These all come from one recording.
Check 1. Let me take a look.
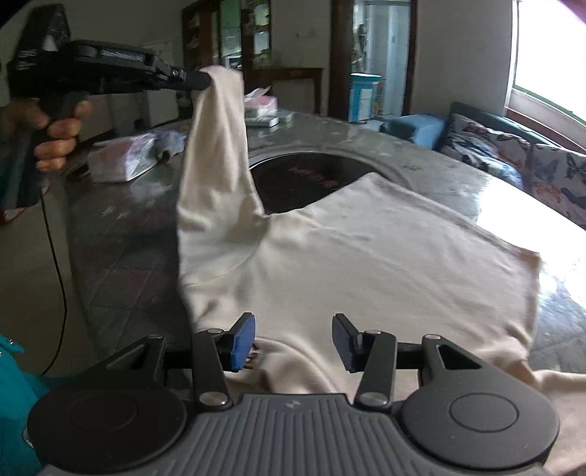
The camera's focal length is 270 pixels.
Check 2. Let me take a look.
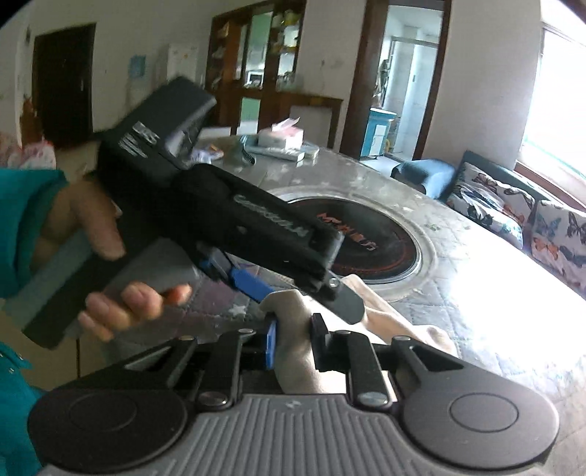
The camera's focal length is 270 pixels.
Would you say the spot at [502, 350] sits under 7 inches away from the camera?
no
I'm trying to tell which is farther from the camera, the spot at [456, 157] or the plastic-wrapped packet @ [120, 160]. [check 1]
I'd go with the spot at [456, 157].
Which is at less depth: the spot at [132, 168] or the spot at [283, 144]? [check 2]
The closer one is the spot at [132, 168].
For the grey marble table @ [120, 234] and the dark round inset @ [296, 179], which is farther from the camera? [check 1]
The dark round inset.
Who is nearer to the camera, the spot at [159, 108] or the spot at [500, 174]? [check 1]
The spot at [500, 174] is in front.
